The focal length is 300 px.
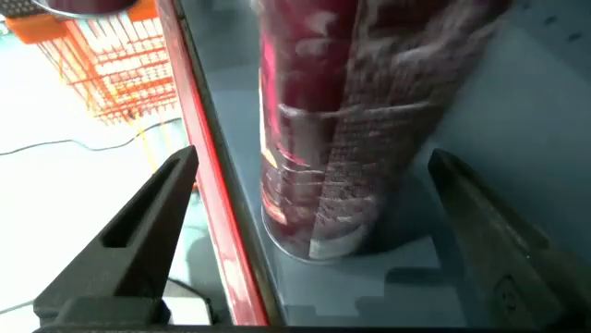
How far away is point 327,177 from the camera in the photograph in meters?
0.107

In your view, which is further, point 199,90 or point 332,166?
point 199,90

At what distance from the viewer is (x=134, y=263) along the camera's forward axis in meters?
0.073

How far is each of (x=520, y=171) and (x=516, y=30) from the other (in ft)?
0.513

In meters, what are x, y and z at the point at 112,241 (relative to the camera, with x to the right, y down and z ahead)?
(-0.048, 0.020, 0.078)

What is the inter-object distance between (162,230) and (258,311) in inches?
4.01

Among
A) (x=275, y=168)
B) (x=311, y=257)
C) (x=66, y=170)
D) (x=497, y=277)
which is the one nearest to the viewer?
(x=497, y=277)

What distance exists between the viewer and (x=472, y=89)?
252mm

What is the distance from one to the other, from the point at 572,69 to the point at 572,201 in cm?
12.8

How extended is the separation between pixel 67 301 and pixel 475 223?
0.106m

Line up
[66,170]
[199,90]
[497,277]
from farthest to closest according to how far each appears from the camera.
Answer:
[66,170]
[199,90]
[497,277]

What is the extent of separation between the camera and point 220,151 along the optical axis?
0.767 ft

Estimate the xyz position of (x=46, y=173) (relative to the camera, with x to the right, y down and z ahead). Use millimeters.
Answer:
(-1106, 35, 1337)

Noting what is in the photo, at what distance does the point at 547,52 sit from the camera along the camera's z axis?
267mm

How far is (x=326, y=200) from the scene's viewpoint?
0.120 meters

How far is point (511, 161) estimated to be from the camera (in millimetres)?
215

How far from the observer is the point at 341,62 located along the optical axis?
0.228 ft

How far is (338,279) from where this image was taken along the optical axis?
0.574 feet

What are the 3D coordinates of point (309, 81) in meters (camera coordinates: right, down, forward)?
(0.003, -0.021, 0.075)

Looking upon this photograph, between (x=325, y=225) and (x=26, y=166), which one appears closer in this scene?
(x=325, y=225)

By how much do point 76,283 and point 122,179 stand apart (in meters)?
1.395

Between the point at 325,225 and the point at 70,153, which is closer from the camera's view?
the point at 325,225

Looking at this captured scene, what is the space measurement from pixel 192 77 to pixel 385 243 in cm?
19.9
